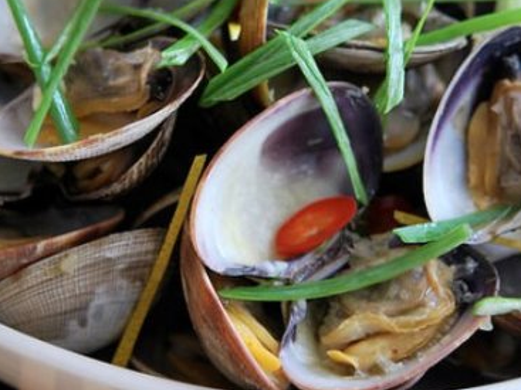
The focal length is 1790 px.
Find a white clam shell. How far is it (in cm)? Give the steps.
Pixel: (77, 291)
Opposite edges: (0, 322), (155, 257)
Apparent size = sqrt((155 - 0)^2 + (322 - 257)^2) = 168 px
True size: about 2.9 cm
Depth = focal length * true size / apparent size = 1790 * 2.9 / 168 = 30.9 cm
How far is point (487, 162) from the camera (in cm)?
32.4
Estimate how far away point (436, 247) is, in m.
0.301
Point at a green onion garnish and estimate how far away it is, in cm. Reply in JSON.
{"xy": [16, 4], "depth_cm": 31.7}
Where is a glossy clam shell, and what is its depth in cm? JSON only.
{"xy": [91, 145], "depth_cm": 30.2}
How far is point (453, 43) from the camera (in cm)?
32.5
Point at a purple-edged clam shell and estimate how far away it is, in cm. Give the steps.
Pixel: (395, 373)
Opposite edges: (290, 379), (497, 285)
Apparent size = sqrt((497 - 290)^2 + (379 - 285)^2) = 227 px
True size: about 3.8 cm
Depth = focal length * true size / apparent size = 1790 * 3.8 / 227 = 30.0 cm
